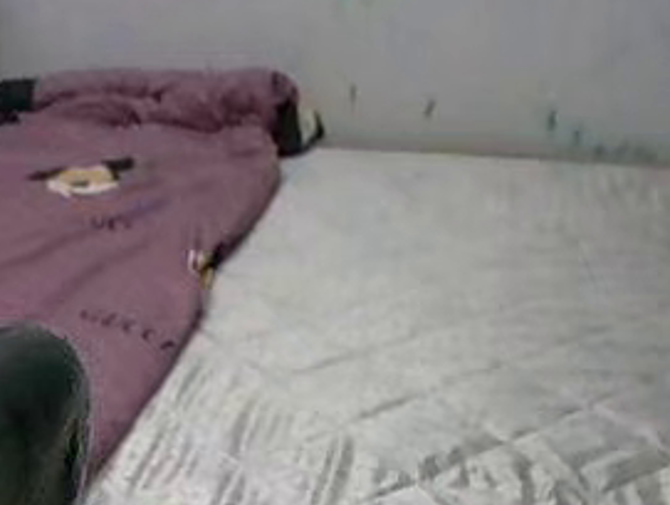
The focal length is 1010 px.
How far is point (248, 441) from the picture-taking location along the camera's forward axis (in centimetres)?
78.1

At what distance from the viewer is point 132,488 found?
0.727 metres

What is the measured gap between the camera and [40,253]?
1060 millimetres

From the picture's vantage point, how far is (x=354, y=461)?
755mm

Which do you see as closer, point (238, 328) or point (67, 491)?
point (67, 491)

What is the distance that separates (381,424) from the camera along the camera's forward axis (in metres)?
0.803

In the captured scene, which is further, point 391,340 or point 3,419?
point 391,340

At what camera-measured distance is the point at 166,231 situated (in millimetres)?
1110

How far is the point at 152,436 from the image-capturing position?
2.589 ft

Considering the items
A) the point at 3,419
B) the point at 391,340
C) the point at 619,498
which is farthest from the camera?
the point at 391,340

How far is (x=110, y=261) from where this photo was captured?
3.400ft

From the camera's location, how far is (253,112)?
4.597 ft

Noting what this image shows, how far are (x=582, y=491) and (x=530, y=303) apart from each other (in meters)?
0.317

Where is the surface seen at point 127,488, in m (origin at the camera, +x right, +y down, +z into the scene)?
(-0.154, 0.175, 0.727)

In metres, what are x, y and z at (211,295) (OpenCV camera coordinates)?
(-0.128, 0.046, 1.026)

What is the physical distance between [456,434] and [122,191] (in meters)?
0.599

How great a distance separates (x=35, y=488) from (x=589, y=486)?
2.265 feet

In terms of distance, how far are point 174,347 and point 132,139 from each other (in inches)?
21.45

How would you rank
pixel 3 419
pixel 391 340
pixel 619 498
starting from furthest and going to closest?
pixel 391 340, pixel 619 498, pixel 3 419

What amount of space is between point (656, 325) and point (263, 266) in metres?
0.417

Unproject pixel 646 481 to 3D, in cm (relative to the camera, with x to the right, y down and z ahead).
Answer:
(23.1, 17.1, 73.0)

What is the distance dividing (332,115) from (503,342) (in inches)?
25.98
